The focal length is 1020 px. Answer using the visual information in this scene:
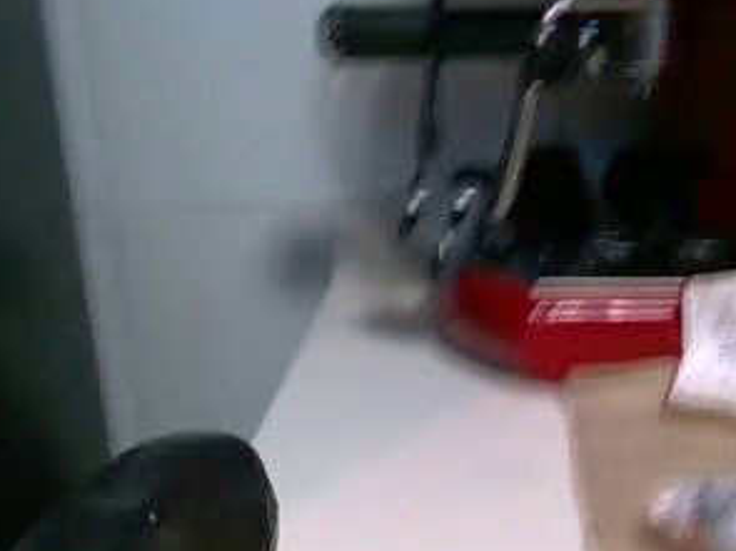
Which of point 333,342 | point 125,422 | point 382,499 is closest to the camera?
point 382,499

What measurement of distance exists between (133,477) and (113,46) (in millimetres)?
554

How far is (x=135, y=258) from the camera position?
2.060ft

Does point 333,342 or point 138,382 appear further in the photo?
point 138,382

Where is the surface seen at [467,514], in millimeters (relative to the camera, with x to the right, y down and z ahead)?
(31, 75, 309)

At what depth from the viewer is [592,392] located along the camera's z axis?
0.398m

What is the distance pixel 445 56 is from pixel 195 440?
40.0cm

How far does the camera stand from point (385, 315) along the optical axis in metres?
0.532

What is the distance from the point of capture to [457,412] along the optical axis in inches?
15.46

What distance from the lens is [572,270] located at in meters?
0.429

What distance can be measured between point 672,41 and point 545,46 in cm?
8.8

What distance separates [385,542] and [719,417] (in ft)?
0.487

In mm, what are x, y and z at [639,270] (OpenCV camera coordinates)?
(115, -2, 421)

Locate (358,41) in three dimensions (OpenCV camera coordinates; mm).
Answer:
(-3, -105, 474)

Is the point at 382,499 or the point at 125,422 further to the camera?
the point at 125,422

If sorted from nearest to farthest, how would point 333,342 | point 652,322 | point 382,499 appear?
point 382,499 → point 652,322 → point 333,342

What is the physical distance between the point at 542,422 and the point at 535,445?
21mm

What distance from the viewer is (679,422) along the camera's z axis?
366mm

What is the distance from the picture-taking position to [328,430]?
0.385m

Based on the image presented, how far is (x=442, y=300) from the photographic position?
18.39 inches

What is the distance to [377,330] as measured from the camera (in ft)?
1.665

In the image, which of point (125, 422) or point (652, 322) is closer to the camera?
point (652, 322)

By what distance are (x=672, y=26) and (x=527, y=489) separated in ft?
0.784
